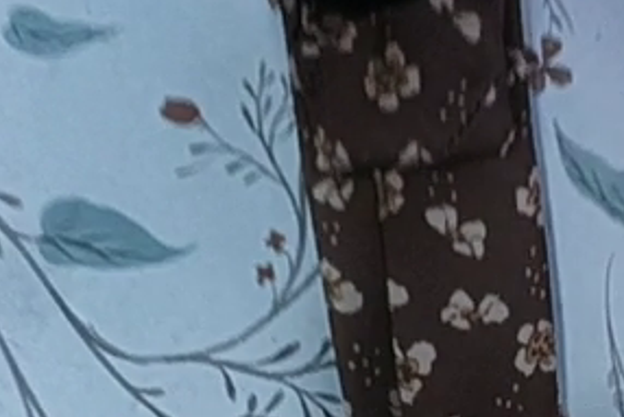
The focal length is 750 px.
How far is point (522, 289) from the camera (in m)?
0.135
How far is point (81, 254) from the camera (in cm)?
14.5
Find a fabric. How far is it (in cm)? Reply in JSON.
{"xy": [415, 129], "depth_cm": 12.9}
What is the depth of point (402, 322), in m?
0.136
